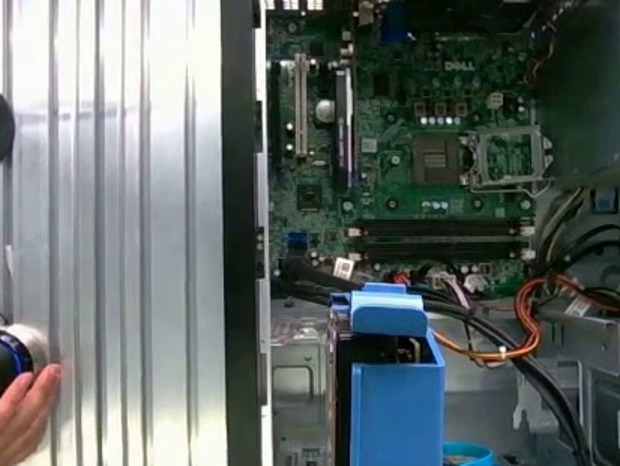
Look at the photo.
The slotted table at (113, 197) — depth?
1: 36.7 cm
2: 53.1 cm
2
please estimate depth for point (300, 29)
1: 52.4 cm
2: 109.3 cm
1
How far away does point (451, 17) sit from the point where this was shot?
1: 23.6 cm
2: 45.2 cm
2
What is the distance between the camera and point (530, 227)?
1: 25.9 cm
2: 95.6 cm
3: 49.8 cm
3
